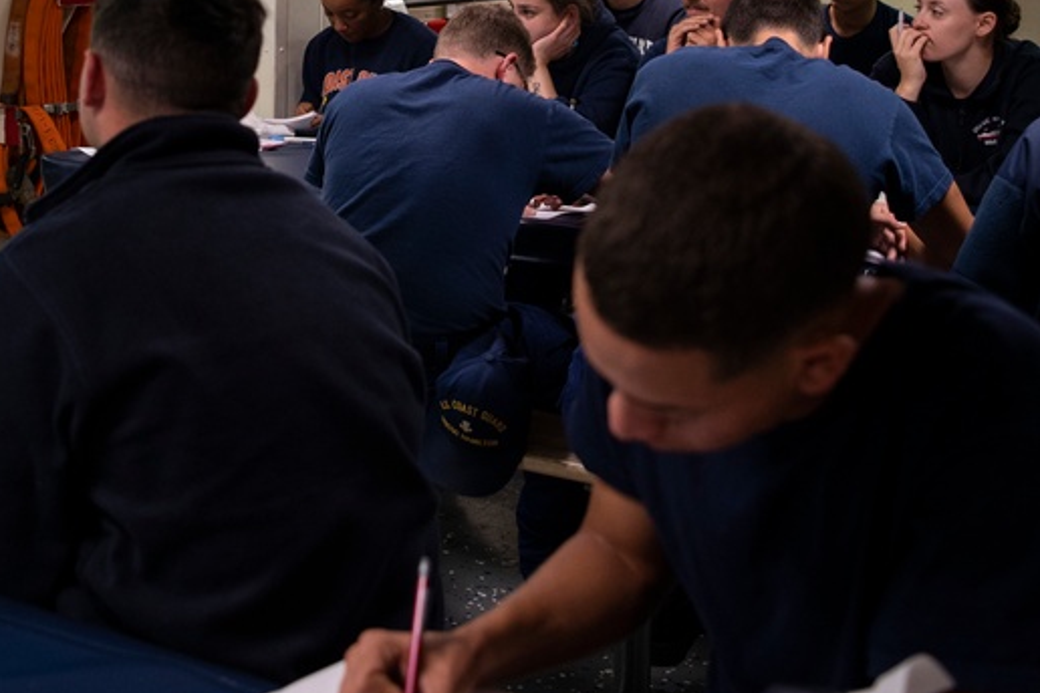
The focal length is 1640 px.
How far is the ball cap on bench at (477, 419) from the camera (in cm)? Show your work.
Edges: (503, 320), (483, 497)
Actual size: about 33.9 cm
Size in pixels = sqrt((503 - 483)^2 + (497 - 320)^2) = 178 px
Depth = focal length * actual size / size in pixels = 1640 * 33.9 / 178 = 312.3 cm
